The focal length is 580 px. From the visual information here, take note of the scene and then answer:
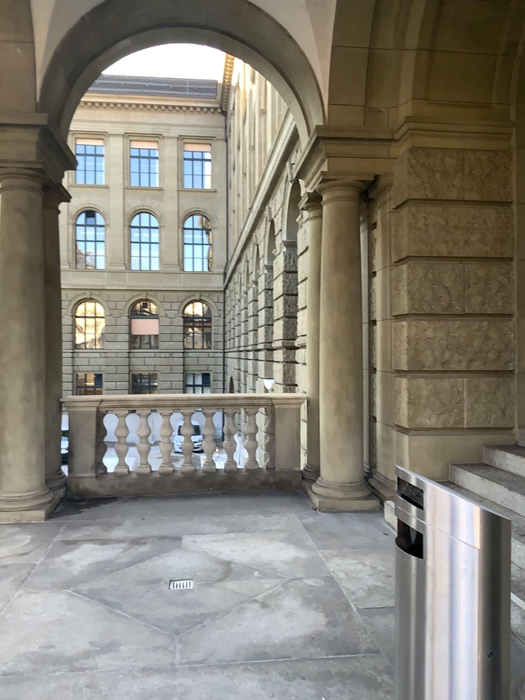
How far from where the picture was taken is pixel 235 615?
125 inches

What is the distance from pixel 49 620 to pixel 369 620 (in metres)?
1.71

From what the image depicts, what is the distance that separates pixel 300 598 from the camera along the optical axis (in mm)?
3371

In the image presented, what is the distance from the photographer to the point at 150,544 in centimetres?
433

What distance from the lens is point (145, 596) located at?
11.2ft

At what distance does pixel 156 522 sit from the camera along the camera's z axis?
194 inches

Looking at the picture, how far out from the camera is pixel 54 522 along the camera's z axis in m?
4.90

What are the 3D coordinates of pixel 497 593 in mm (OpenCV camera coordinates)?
(735, 780, 1805)

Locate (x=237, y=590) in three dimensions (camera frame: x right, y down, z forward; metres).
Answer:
(-0.14, 1.49, 3.48)

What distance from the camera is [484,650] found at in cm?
183

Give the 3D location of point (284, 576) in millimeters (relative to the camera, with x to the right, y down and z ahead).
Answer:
(146, 1491, 3689)

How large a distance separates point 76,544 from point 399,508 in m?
2.39

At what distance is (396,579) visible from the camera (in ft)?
11.8

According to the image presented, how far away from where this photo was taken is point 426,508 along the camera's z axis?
1831 mm
